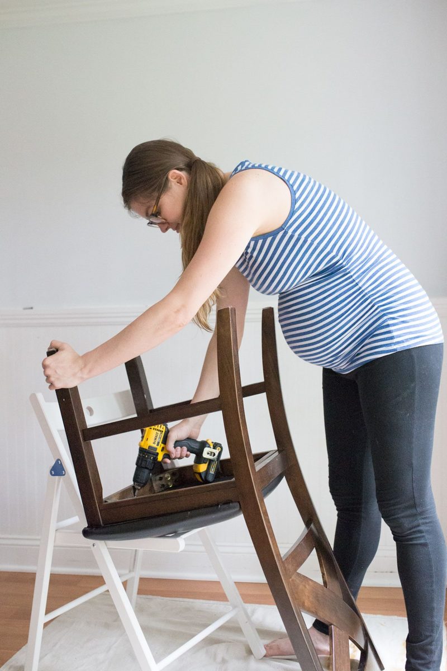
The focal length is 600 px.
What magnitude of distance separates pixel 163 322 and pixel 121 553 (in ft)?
4.82

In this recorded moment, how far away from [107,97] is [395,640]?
2053 millimetres

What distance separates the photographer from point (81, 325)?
2223 millimetres

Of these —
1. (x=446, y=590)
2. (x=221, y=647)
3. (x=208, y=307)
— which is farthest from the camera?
(x=446, y=590)

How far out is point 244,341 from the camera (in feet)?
6.99

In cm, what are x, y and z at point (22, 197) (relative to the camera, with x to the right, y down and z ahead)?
(-78, -53, 231)

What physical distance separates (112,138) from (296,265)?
4.40 ft

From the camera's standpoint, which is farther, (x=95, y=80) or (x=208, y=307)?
(x=95, y=80)

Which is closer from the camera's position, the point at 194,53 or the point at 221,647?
the point at 221,647

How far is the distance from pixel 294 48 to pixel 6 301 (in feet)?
4.68

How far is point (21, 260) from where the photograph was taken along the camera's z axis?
7.59 ft

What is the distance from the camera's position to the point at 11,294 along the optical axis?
2318 mm

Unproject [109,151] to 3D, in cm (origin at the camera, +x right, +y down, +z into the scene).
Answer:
(-43, -69, 225)

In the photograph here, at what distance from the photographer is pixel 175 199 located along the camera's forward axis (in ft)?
4.11

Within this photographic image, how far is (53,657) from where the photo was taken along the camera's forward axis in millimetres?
1612

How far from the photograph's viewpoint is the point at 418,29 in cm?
207

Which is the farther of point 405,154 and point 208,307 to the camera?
point 405,154

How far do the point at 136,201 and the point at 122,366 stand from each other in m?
1.02

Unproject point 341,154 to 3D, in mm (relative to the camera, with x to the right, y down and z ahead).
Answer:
(419, -641, 2119)

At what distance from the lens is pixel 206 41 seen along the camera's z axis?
7.12 feet

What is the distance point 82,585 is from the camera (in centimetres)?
213

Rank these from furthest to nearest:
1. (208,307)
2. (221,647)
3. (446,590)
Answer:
(446,590), (221,647), (208,307)

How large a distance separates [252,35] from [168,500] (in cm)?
172
